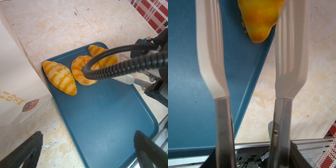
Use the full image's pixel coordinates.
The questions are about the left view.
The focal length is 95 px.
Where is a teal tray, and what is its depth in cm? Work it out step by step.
Position in the image: (104, 116)
Opposite edges: (65, 125), (138, 92)
Size in the image = √((138 - 65)² + (125 - 92)²) = 80 px
Real size ≈ 27.3 cm
Distance = focal length · real size / size in the image = 95 · 27.3 / 80 = 32.4 cm
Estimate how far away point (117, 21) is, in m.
0.49
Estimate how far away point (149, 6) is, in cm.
55.8
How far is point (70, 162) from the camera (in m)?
0.25
